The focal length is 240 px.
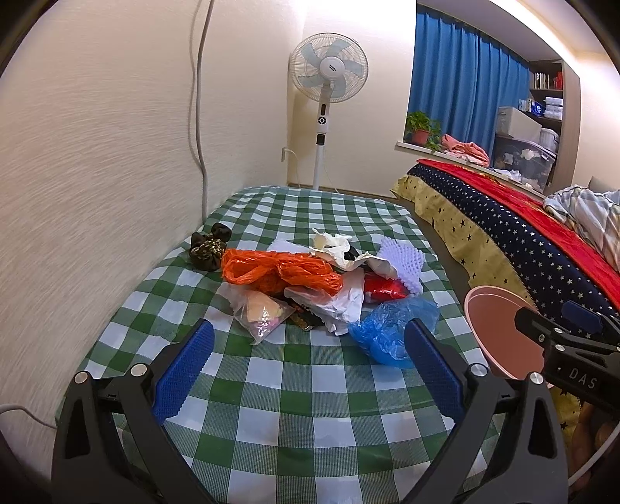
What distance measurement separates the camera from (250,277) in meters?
0.22

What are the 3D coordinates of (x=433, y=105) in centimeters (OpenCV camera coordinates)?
(118.2, -141.5, 174.0)

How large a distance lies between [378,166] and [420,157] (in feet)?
1.09

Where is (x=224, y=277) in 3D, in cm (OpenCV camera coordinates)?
(-7.8, 2.2, 20.6)

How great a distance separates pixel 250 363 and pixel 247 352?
15 mm

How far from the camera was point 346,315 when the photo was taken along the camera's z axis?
249 millimetres

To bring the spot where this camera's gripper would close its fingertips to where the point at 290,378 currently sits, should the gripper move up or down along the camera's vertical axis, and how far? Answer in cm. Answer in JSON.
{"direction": "down", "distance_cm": 7.9}

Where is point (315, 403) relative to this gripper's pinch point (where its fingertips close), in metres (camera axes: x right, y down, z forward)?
(0.005, 0.094, 0.045)

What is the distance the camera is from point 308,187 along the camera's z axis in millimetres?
1633

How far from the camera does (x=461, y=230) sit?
64.0 cm

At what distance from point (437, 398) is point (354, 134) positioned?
1635 millimetres

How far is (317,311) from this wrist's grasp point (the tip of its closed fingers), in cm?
12.8

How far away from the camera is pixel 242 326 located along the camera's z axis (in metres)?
0.23

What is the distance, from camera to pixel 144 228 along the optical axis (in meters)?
0.27

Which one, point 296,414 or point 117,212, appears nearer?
point 296,414

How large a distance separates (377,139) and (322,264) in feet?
4.93

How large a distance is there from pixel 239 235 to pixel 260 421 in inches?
12.40

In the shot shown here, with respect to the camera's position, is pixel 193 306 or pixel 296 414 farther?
pixel 193 306

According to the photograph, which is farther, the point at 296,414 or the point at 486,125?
the point at 486,125

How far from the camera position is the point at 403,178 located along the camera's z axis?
3.889ft

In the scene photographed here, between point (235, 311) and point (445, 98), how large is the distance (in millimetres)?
2566

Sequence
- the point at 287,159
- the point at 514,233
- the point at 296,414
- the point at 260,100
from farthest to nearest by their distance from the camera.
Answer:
the point at 287,159 > the point at 260,100 > the point at 514,233 > the point at 296,414

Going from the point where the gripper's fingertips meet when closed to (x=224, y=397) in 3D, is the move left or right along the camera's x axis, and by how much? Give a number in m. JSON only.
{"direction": "left", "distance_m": 0.071}

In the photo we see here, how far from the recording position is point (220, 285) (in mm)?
292

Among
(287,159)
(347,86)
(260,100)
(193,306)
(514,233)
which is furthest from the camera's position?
(287,159)

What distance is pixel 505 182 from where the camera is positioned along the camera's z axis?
146.1cm

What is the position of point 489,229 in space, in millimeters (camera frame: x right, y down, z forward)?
(478, -65, 505)
